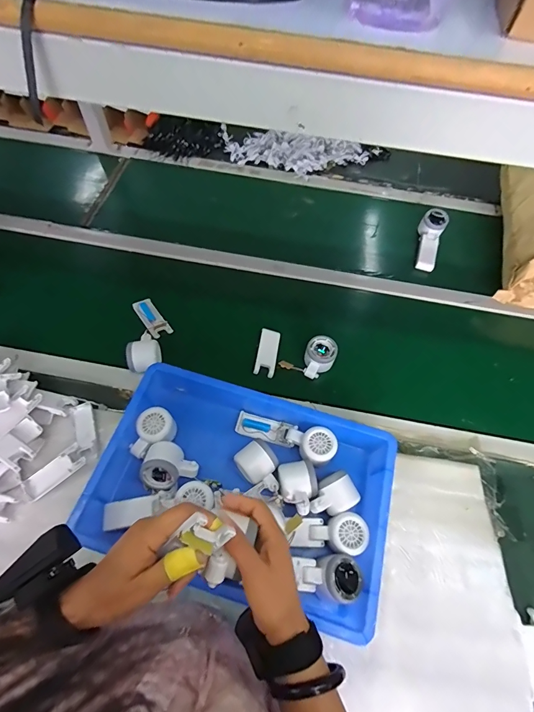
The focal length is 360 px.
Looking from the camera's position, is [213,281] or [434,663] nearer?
[434,663]

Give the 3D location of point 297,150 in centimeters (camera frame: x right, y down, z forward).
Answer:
(8.6, -57.4, 100.5)

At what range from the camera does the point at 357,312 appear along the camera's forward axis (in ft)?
2.637

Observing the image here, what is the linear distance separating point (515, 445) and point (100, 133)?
125.2 cm

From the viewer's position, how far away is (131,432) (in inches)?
22.67

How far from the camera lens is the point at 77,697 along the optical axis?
9.67 inches

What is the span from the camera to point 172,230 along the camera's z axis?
95.1 centimetres

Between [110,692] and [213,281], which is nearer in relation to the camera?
[110,692]

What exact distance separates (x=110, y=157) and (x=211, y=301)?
0.586m

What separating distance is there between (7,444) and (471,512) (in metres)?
0.768

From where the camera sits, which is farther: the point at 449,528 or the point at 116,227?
the point at 116,227

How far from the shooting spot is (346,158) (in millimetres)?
1042

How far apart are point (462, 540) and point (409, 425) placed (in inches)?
7.66

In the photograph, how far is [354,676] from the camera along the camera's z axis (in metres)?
0.488

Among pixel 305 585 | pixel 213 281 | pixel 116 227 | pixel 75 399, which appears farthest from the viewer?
pixel 116 227

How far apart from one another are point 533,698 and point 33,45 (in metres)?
0.875

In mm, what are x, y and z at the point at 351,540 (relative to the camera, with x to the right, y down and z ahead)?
(123, 267, 521)

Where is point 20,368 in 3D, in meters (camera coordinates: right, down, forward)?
(-0.457, 0.024, 0.667)

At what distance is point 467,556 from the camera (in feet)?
1.811

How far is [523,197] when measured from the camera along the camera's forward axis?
835 mm

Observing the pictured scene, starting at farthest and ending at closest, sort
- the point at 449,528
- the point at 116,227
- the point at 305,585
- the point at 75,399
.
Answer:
the point at 116,227 → the point at 75,399 → the point at 449,528 → the point at 305,585

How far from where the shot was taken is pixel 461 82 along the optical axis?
0.741 ft

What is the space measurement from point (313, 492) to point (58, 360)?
1.760ft
